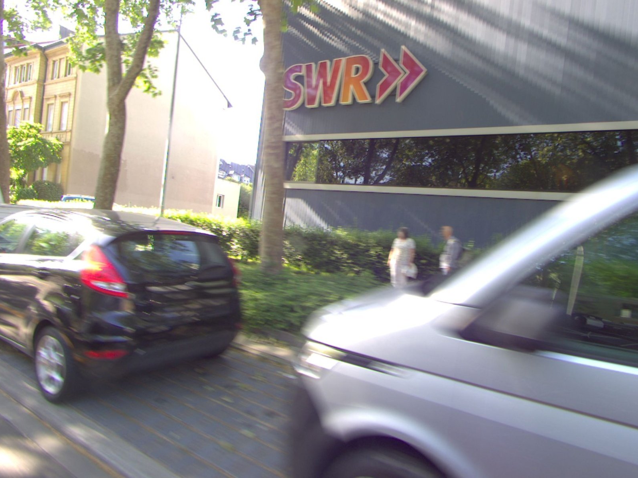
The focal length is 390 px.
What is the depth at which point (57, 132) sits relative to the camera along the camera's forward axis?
93.6ft

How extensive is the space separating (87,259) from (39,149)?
1163 inches

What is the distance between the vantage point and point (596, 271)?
4.14 feet

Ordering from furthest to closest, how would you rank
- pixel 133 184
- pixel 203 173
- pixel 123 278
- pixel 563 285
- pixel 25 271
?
pixel 203 173 > pixel 133 184 > pixel 25 271 > pixel 123 278 > pixel 563 285

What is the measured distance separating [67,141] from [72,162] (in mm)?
1525

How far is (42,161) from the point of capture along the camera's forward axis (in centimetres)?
2706

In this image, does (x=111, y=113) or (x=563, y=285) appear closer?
(x=563, y=285)

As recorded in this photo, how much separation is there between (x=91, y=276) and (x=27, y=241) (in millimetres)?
1157

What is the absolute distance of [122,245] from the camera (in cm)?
324

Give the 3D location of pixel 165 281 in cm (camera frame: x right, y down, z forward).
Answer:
(-120, 32, 315)

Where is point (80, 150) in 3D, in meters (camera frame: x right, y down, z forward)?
(-16.17, -5.78, 27.97)

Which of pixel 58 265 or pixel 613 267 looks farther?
pixel 58 265

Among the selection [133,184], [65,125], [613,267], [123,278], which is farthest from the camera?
[133,184]

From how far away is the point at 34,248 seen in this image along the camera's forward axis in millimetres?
3793

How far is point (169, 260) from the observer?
11.2 feet

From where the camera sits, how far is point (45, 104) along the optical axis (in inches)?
1180

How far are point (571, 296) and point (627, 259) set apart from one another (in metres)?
0.20

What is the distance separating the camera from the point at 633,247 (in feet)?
3.88

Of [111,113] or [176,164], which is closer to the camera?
[111,113]

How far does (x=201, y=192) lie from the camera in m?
36.4

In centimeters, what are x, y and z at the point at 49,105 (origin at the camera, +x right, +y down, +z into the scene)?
(-1944, -926, 2990)

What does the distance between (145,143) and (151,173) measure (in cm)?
221

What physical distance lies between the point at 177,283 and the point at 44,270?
106 cm
